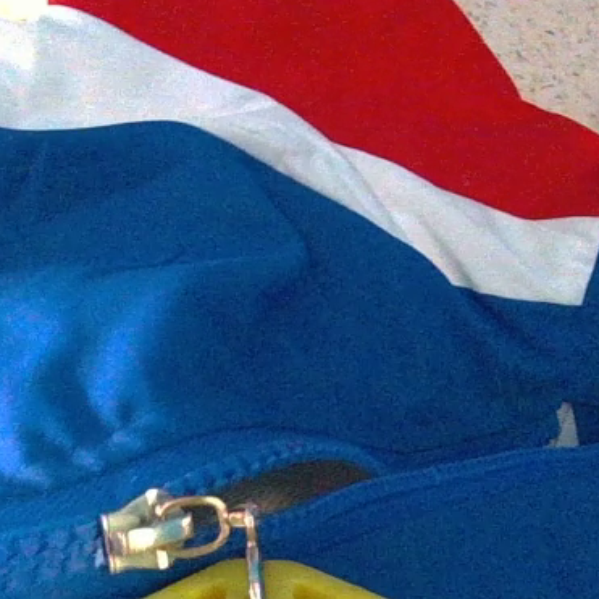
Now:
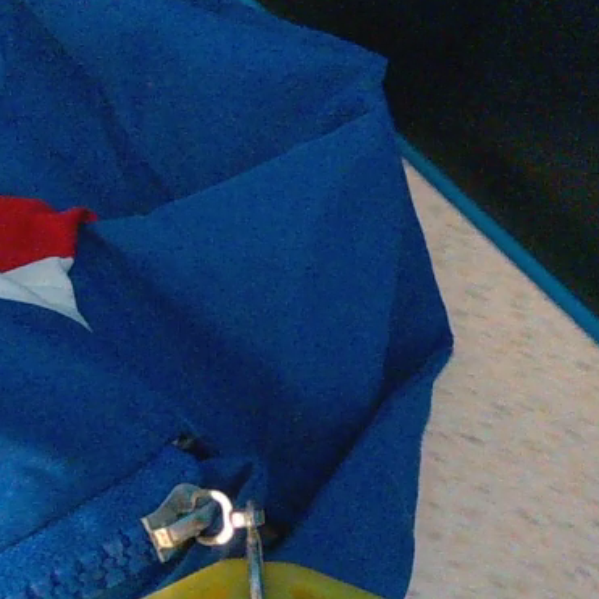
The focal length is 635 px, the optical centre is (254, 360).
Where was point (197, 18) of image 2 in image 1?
out of view
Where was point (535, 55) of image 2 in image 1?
out of view
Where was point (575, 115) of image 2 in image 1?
out of view
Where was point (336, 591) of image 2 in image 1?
on the gripper
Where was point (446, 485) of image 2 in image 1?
out of view
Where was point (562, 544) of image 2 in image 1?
out of view
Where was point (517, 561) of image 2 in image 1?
out of view
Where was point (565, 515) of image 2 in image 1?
out of view
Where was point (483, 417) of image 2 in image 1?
out of view
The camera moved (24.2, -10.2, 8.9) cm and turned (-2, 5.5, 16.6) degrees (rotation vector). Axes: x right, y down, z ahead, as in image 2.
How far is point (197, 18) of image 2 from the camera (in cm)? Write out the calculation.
Match in image 1: out of view, so can't triangulate
Depth ≈ 21.9 cm
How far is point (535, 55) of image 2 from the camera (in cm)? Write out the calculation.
Match in image 1: out of view, so can't triangulate
Depth ≈ 24.8 cm
